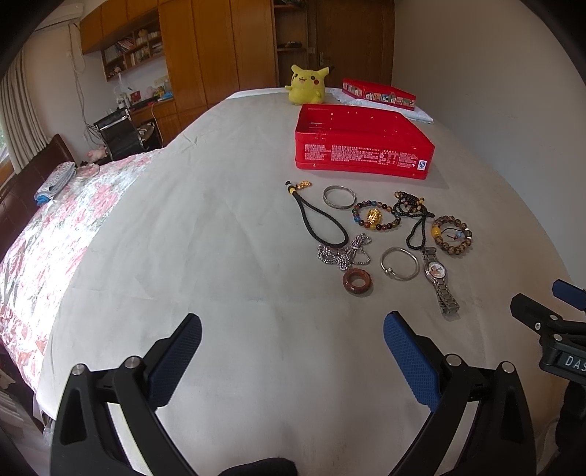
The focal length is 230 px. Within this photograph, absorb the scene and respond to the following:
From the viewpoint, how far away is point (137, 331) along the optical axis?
0.189 m

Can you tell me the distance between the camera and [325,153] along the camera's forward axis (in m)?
0.345

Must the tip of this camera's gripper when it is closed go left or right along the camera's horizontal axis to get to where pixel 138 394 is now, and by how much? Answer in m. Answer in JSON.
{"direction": "left", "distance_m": 0.047}

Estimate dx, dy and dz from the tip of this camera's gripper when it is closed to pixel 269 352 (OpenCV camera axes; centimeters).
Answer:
(-2.0, 5.6, 5.0)

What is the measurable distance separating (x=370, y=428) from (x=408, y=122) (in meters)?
0.549

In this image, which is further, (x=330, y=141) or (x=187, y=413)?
(x=330, y=141)

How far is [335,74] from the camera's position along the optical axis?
6.715 feet

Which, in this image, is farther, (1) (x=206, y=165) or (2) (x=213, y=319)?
(1) (x=206, y=165)

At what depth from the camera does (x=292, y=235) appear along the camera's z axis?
0.271 m

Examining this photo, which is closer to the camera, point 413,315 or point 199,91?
point 413,315

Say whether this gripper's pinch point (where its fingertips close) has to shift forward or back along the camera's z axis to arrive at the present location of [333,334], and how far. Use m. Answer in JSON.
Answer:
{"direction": "forward", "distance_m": 0.059}

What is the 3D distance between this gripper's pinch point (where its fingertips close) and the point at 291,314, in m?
0.079

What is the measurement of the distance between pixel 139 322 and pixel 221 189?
238 mm

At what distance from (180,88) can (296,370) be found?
2.586m

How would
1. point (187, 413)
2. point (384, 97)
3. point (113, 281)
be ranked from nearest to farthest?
point (187, 413), point (113, 281), point (384, 97)

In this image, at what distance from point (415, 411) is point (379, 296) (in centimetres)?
12.2

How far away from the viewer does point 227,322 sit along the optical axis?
0.200 metres

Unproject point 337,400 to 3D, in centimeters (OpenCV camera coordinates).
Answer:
(3.6, 12.3, 15.0)

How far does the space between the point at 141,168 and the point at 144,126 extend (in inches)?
46.08

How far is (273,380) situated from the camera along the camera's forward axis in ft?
0.538

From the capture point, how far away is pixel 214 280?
232 mm

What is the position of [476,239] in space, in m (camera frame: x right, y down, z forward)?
(0.278, -0.014, 0.256)

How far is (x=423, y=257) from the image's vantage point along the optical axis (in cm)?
24.1

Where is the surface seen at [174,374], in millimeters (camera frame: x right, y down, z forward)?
(-48, 51, 72)

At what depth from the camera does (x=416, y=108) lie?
0.691 meters

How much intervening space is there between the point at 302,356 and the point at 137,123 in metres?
2.892

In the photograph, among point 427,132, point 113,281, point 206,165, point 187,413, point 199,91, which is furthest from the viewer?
point 199,91
